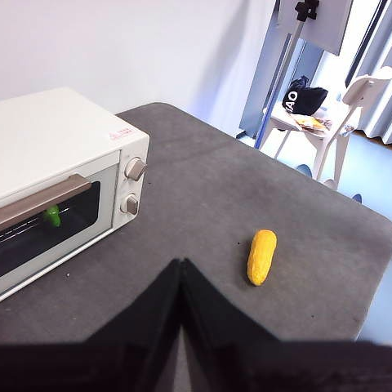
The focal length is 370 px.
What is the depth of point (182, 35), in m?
1.158
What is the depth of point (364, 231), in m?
0.852
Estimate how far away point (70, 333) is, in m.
0.527
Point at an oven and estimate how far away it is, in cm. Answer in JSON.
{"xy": [20, 196], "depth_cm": 43.6}
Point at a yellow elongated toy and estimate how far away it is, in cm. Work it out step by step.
Position in the image: (262, 256)
Edges: (248, 253), (271, 260)
Span in the image = √((271 - 248)² + (260 - 253)²) = 24 px
True span ≈ 4.3 cm
Distance from the camera = focal length · true span / span in the image = 370 · 4.3 / 24 = 66.3 cm
